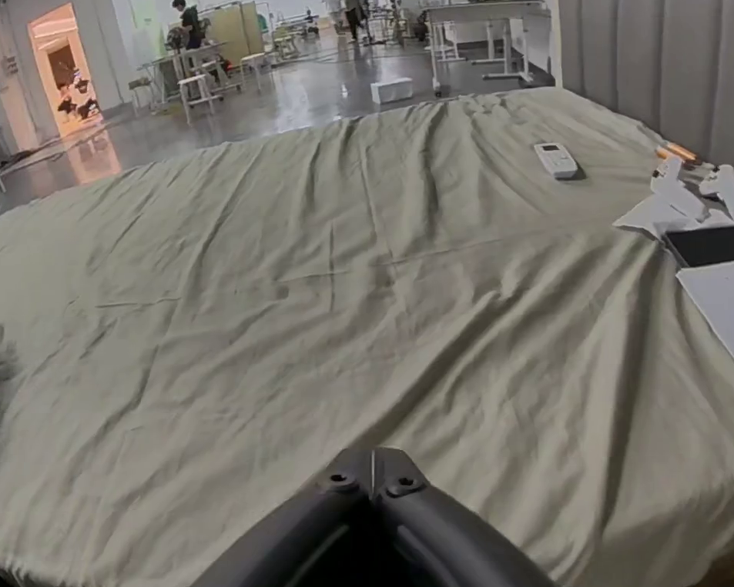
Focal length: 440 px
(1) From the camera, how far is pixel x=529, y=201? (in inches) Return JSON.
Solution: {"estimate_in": 23.2}
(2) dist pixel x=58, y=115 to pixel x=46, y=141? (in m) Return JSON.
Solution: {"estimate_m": 0.514}
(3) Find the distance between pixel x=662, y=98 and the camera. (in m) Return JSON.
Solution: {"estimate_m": 0.663}
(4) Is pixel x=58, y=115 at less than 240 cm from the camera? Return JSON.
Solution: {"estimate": false}
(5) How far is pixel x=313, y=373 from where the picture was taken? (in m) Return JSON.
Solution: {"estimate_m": 0.401}
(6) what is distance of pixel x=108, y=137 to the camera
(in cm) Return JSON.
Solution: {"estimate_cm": 481.4}
